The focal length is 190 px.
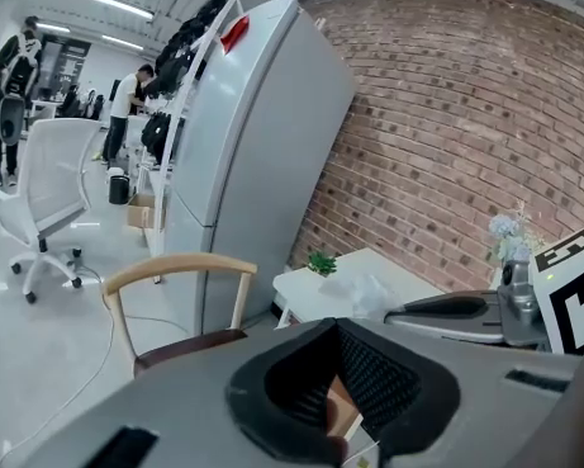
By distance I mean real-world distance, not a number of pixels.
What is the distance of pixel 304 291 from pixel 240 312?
0.999ft

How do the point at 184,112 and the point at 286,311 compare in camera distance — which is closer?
the point at 286,311

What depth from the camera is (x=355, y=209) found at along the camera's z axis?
3.004 ft

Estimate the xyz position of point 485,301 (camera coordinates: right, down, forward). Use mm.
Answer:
(173, 66, 115)

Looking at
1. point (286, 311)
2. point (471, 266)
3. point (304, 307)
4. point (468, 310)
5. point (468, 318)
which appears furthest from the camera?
point (471, 266)

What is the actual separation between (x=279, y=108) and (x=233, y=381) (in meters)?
0.75

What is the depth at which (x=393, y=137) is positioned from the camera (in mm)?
755

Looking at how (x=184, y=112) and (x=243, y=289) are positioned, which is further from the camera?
(x=184, y=112)

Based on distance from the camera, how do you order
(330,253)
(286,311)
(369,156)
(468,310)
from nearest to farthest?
1. (468,310)
2. (286,311)
3. (369,156)
4. (330,253)

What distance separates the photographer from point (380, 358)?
6.5 centimetres

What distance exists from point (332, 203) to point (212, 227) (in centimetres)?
61.0

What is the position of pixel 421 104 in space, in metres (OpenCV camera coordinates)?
(0.573, -0.609, 0.646)

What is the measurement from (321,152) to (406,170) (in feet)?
1.37

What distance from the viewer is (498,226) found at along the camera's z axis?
215 millimetres

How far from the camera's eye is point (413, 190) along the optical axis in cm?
71.4

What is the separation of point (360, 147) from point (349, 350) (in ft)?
3.22

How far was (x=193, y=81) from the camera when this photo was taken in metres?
0.90

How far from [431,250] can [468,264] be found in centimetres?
16.9

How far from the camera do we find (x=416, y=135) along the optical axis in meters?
0.68

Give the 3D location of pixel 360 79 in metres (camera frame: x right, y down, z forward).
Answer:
(0.344, -0.871, 0.837)

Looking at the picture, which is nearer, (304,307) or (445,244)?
(304,307)

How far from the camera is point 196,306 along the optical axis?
0.82 m

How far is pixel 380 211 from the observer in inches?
32.52
